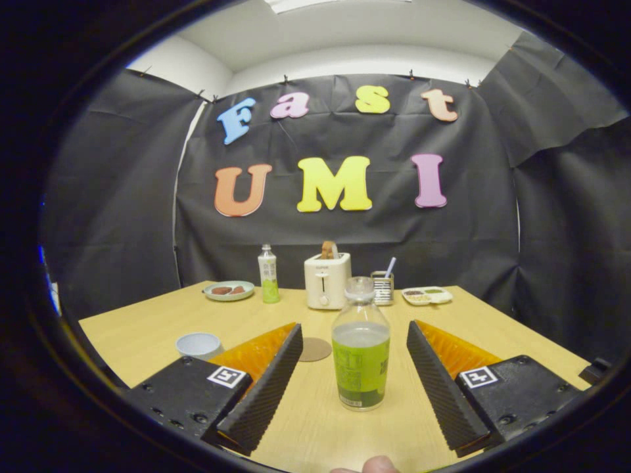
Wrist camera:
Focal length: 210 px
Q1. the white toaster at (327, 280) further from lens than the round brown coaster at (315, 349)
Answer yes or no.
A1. yes

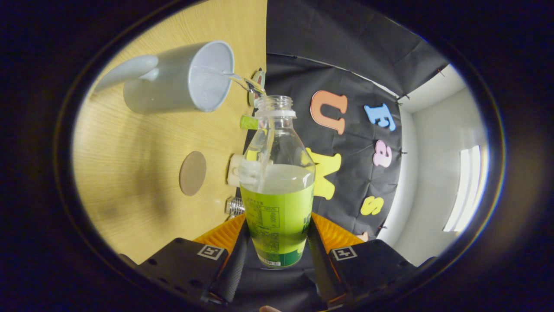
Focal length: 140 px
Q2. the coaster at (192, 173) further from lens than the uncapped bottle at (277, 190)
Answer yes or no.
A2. yes

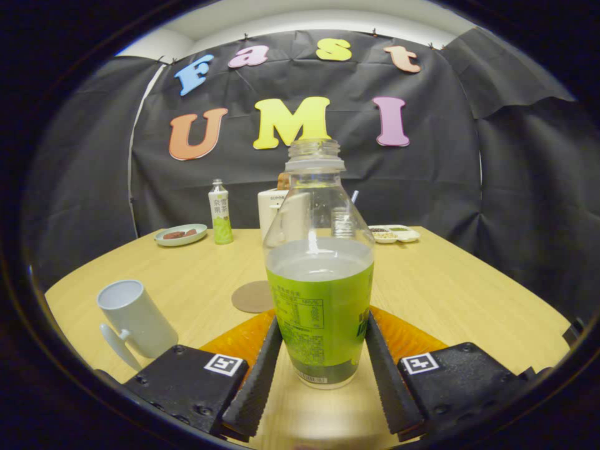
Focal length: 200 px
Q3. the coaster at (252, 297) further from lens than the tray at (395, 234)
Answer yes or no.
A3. no

